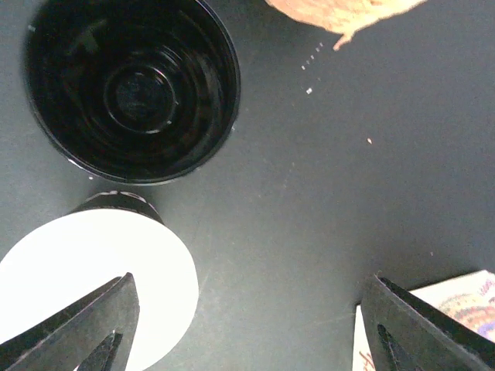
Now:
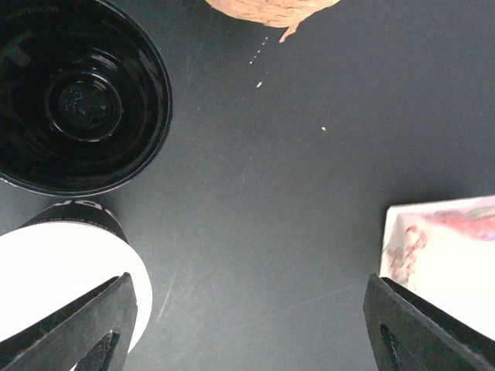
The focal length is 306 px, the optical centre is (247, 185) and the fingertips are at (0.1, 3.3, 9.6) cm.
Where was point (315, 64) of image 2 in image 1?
[368, 74]
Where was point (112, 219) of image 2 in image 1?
[156, 213]
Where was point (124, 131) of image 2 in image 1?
[177, 126]
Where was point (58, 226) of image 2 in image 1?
[107, 213]
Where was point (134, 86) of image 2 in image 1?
[194, 81]
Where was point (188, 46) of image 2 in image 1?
[243, 47]
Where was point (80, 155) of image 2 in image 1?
[131, 145]
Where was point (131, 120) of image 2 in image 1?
[185, 115]
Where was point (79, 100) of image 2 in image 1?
[135, 91]
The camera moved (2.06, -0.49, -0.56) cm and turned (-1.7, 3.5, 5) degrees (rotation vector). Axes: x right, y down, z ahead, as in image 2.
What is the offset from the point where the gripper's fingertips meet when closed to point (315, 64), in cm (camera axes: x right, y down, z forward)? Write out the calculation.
Match in image 1: (368, 74)
Lens distortion: small
Without the rotation = (368, 74) rotated by (1.7, -3.5, -5) degrees = (338, 57)
Shift in x = 338 − 315 = 23 px
Pixels from centre = 338 − 247 = 91 px
Depth = (focal length × move right − pixels from centre × move ahead) / shift = (306 × 2.06 − 91 × (-0.56)) / 23 = (630.36 − (-50.96)) / 23 = 681.32 / 23 = 29.6 cm
Right of the camera = (x − centre x) × depth / focal length = (315 − 247) × 29.6 / 306 = 6.6 cm
Down from the camera = (y − centre y) × depth / focal length = (64 − 185) × 29.6 / 306 = -11.7 cm
From the fingertips = (right, down, depth) − fingertips = (6.6, -11.7, 29.6) − (0.1, 3.3, 9.6) = (6.5, -15.0, 20.0) cm
Is that point where the fingertips would close? no
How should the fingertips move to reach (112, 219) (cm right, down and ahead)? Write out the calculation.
Match in image 1: (156, 213)
Lens distortion: small
Without the rotation = (156, 213) rotated by (1.7, -3.5, -5) degrees = (138, 213)
Shift in x = 138 − 112 = 26 px
Pixels from centre = 138 − 247 = -109 px
Depth = (focal length × move right − pixels from centre × move ahead) / shift = (306 × 2.06 − (-109) × (-0.56)) / 26 = (630.36 − 61.04) / 26 = 569.32 / 26 = 21.9 cm
Right of the camera = (x − centre x) × depth / focal length = (112 − 247) × 21.9 / 306 = -9.7 cm
Down from the camera = (y − centre y) × depth / focal length = (219 − 185) × 21.9 / 306 = 2.4 cm
From the fingertips = (right, down, depth) − fingertips = (-9.7, 2.4, 21.9) − (0.1, 3.3, 9.6) = (-9.8, -0.9, 12.3) cm
Is that point where the fingertips would close? no
